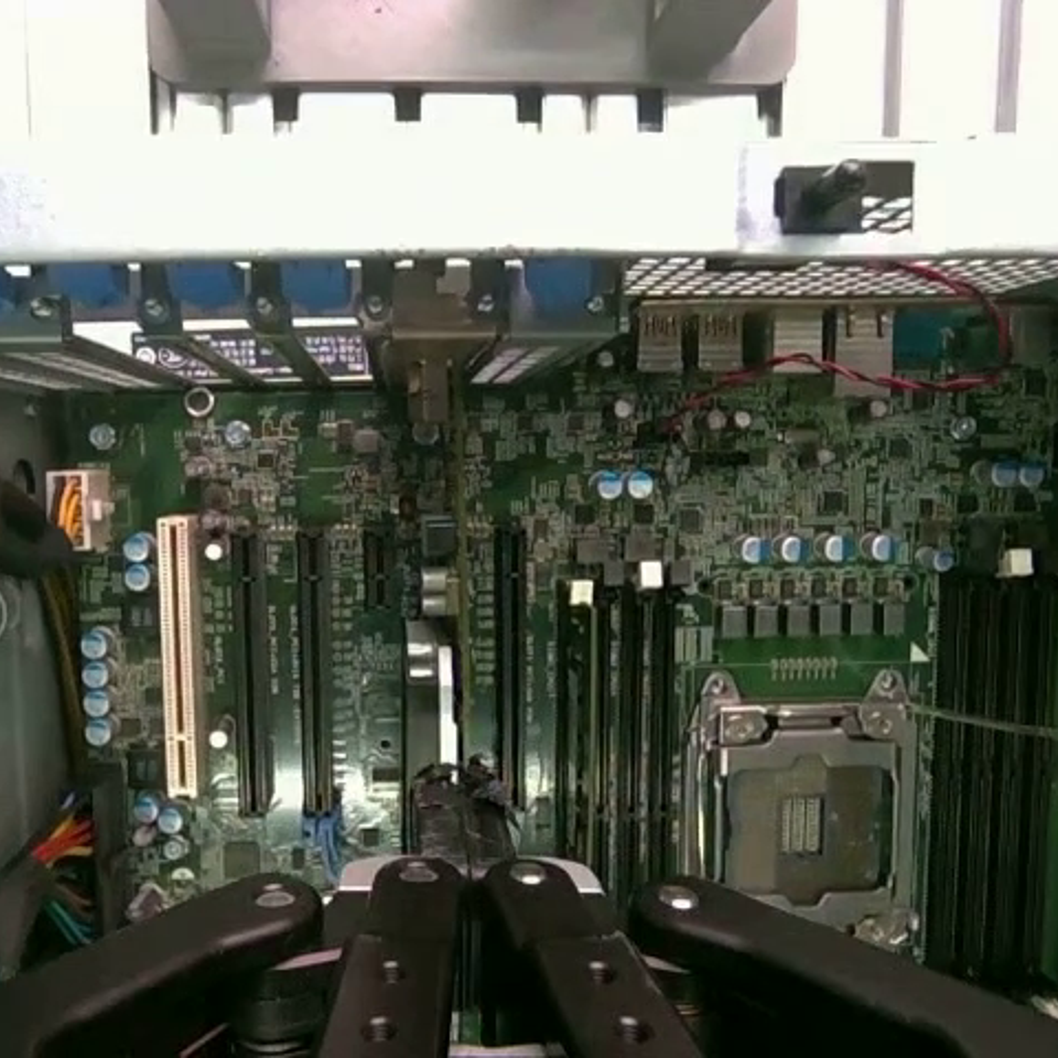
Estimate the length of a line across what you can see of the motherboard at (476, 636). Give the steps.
True size ≈ 29.7 cm
Edges: (81, 622), (1006, 655)
Size in pixels = √((1006 − 81)² + (655 − 622)²) = 926 px
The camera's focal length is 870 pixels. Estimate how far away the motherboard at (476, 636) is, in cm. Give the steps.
Distance from the camera = focal length × true size / size in pixels = 870 × 29.7 / 926 = 27.9 cm
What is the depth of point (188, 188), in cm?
11.7
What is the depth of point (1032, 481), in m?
0.269
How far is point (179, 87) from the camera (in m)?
0.276
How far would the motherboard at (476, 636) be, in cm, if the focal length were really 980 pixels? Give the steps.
Distance from the camera = focal length × true size / size in pixels = 980 × 29.7 / 926 = 31.4 cm
